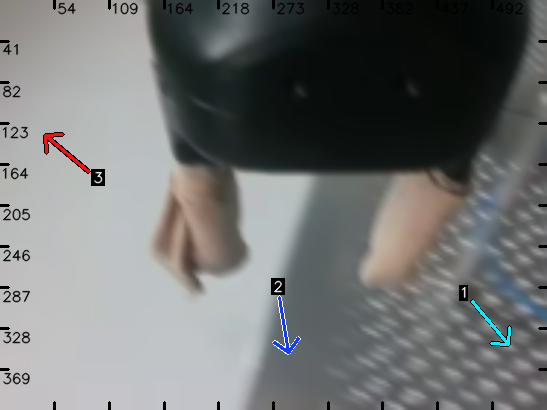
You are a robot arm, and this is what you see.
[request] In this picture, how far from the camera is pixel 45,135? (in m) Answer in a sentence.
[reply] Looking through the camera, pixel 45,135 is about 0.416m away.
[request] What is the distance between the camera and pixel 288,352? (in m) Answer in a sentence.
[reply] From where the picture was taken, pixel 288,352 is about 0.310m away.
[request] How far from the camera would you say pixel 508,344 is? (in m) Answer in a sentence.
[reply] Pixel 508,344 sits 0.319m from the camera.
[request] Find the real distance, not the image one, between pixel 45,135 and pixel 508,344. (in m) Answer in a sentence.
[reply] Pixel 508,344 lies at a distance from pixel 45,135 of about 0.368m.
